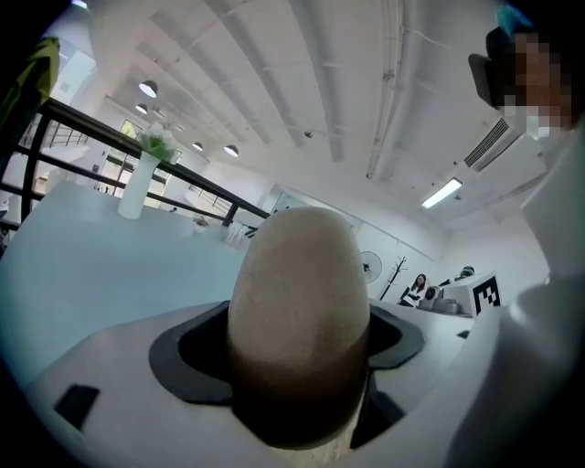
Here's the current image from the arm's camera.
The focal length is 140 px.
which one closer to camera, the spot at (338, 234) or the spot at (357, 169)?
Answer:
spot at (338, 234)
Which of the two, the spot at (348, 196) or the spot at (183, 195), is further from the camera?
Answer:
spot at (183, 195)
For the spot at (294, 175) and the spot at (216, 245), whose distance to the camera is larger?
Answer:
spot at (294, 175)
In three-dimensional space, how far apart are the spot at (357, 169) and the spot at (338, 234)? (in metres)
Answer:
4.75
